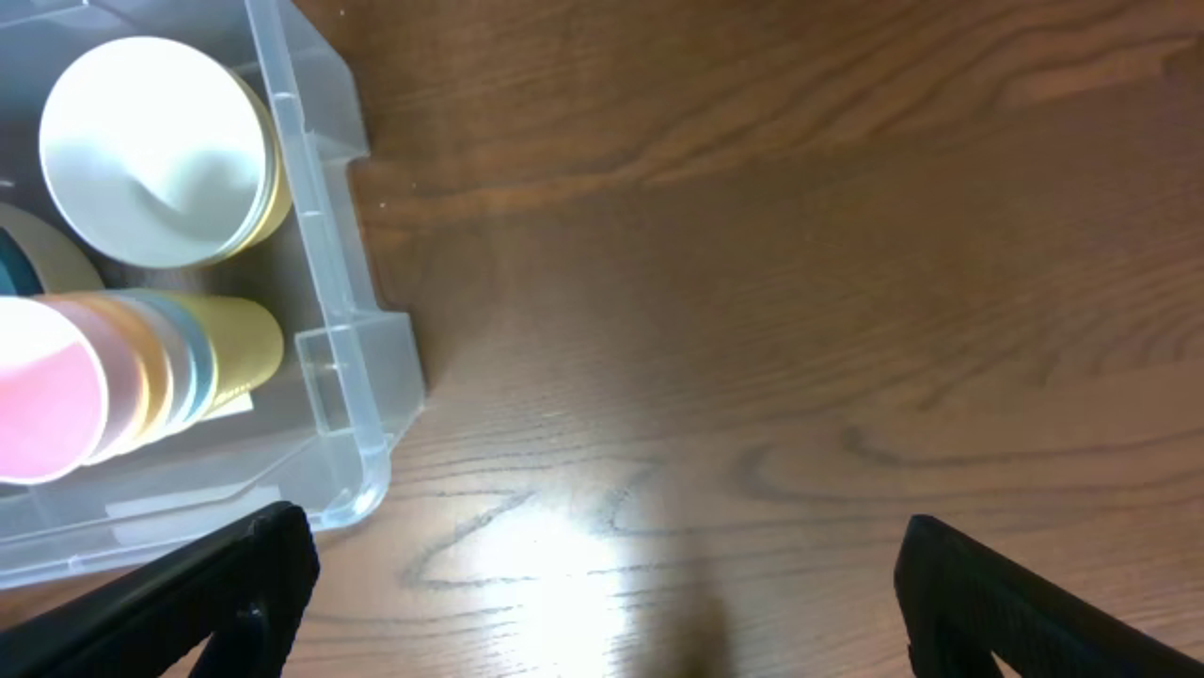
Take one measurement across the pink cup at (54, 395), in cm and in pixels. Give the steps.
True span ≈ 6.8 cm
Edges: (54, 309), (54, 479)
Span in pixels = 479 − 309 = 170 px
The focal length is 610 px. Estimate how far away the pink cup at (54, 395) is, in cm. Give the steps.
Distance from the camera = focal length × true span / span in pixels = 610 × 6.8 / 170 = 24.4 cm
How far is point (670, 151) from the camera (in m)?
0.384
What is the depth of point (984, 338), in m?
0.392
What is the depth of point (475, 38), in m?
0.379
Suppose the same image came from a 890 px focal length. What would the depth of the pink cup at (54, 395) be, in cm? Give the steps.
Distance from the camera = focal length × true span / span in pixels = 890 × 6.8 / 170 = 35.6 cm
